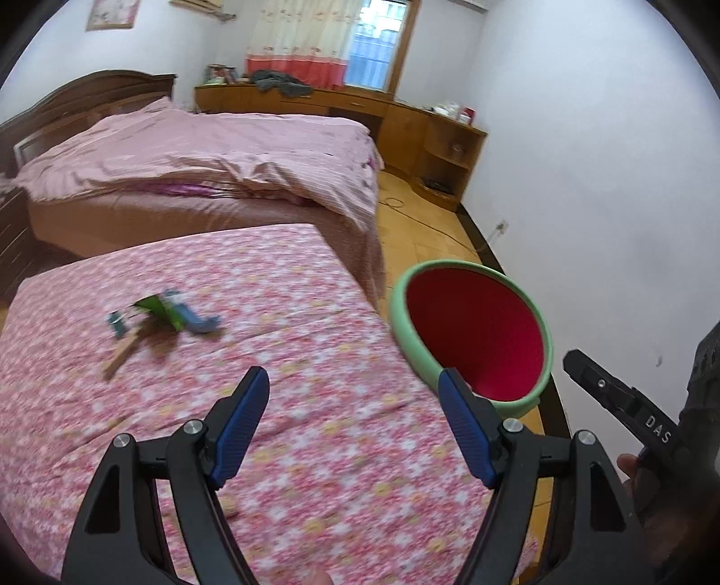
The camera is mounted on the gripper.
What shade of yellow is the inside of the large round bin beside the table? It's red, not yellow.
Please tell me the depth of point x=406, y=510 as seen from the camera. 16.2 cm
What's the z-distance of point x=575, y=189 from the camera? 88.3 cm
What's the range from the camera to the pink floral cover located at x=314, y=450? 19.0 cm
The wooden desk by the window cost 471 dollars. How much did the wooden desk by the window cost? The wooden desk cost 471 dollars.
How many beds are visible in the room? There is one bed.
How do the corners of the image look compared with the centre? Darkened, with black at the edges.
